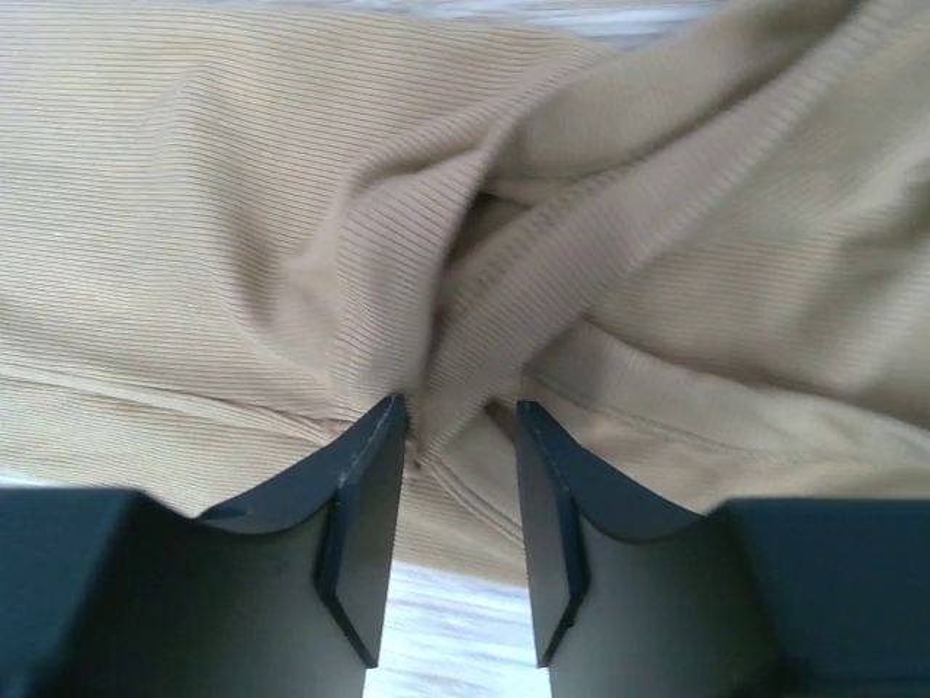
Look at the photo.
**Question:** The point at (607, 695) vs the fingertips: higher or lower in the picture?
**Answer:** Lower.

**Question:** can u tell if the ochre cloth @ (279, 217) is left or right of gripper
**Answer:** Left.

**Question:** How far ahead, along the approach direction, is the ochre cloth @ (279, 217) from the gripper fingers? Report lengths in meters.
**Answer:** Around 0.048 m.

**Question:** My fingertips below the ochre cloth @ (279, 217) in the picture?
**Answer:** Yes.

